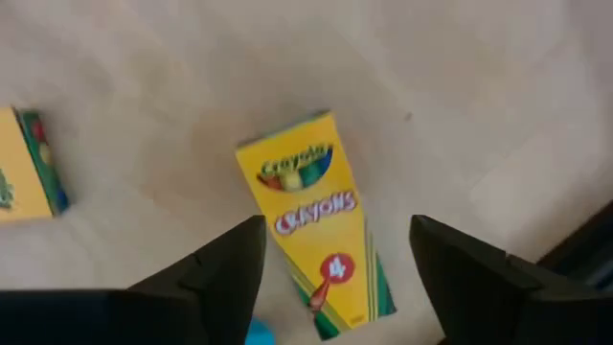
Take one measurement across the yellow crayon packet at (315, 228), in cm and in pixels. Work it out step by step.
True span ≈ 3.8 cm
Endpoints: (277, 244), (362, 210)
Span in the image = √((362 − 277)² + (244 − 210)²) = 92 px
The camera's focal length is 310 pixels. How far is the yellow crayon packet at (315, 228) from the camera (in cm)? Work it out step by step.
Distance = focal length × true span / span in the image = 310 × 3.8 / 92 = 12.8 cm
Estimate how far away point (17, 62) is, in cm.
10.1
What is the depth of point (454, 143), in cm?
13.3
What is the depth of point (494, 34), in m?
0.121
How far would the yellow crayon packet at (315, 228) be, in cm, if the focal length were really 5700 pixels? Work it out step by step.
Distance = focal length × true span / span in the image = 5700 × 3.8 / 92 = 235.4 cm
